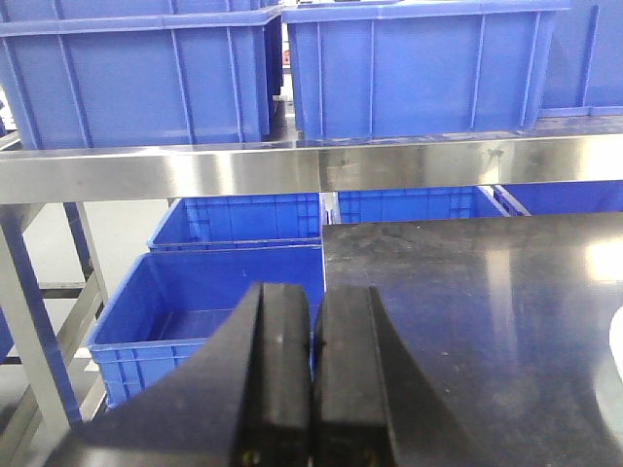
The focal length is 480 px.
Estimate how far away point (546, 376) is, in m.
0.366
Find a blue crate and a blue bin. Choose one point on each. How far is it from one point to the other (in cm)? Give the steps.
Blue crate: pixel (176, 297), depth ≈ 110.6 cm
Blue bin: pixel (410, 67), depth ≈ 62.7 cm
Difference across the image ≈ 57.4 cm
Depth difference = 110.6 - 62.7 = 47.9 cm
Total distance = √(difference across the image² + depth difference²) = √(57.4² + 47.9²) = 74.8 cm
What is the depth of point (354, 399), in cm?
7.8
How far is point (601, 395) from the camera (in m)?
0.346
